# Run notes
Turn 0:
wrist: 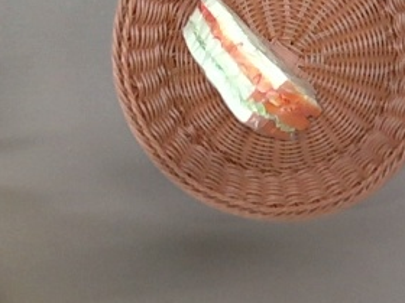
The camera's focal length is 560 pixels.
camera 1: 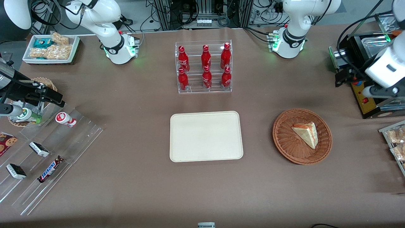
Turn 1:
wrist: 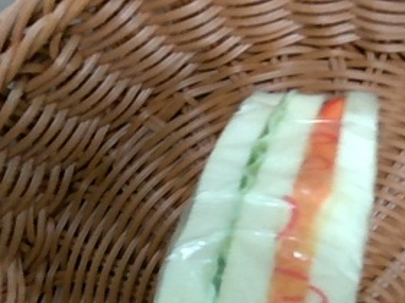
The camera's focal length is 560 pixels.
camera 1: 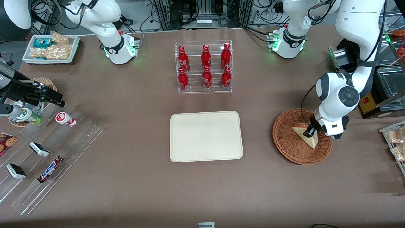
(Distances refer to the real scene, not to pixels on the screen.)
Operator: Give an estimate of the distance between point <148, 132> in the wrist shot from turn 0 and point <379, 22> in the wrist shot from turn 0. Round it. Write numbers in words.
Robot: Twenty-four centimetres.
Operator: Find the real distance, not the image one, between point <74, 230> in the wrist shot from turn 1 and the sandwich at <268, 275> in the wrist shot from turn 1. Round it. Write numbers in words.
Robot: Ten centimetres.
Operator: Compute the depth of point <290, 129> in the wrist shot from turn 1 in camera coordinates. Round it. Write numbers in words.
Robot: Nineteen centimetres.
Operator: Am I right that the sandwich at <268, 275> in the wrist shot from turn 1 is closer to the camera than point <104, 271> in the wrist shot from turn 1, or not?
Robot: Yes.
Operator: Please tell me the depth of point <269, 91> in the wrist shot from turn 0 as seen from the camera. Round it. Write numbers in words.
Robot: Forty-four centimetres.
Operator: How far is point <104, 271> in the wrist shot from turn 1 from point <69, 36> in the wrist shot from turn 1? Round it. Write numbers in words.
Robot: Nine centimetres.
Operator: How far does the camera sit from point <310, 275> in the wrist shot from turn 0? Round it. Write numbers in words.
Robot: Sixty centimetres.
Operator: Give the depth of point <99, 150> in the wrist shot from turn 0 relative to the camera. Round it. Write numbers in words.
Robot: Sixty centimetres.
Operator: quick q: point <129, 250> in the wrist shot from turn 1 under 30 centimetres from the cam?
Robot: Yes.
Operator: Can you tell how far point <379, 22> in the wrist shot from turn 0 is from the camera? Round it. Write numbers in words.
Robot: Fifty-two centimetres.
